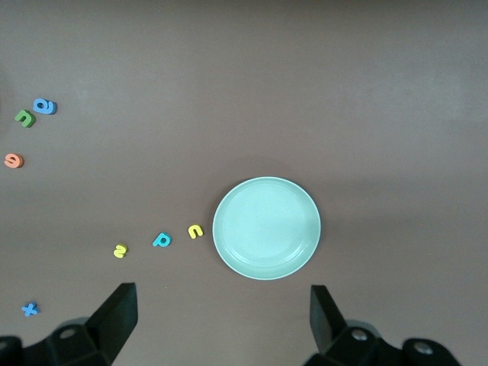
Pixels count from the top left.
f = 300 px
Q1. What direction, left or right, puts the gripper in line with the blue plate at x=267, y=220?
a: left
b: right
A1. b: right

Q2. Along the approach direction, how far must the gripper still advance to reach the blue plate?
a: 28.0 in
b: 51.1 in
c: 15.4 in
d: 8.4 in
A2. c: 15.4 in

